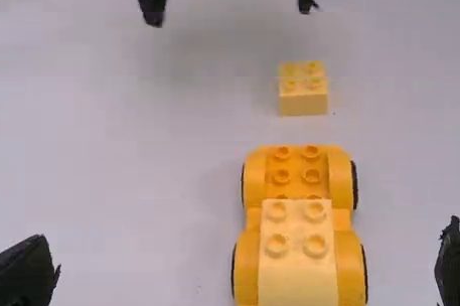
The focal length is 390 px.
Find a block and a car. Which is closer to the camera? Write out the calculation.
Block: at (303, 100), depth ≈ 26.5 cm
Car: at (299, 276), depth ≈ 16.0 cm
Depths: 16.0 < 26.5
Closer to the camera: car
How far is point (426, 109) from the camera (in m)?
0.264
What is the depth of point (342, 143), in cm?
25.3
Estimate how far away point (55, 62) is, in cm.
35.9
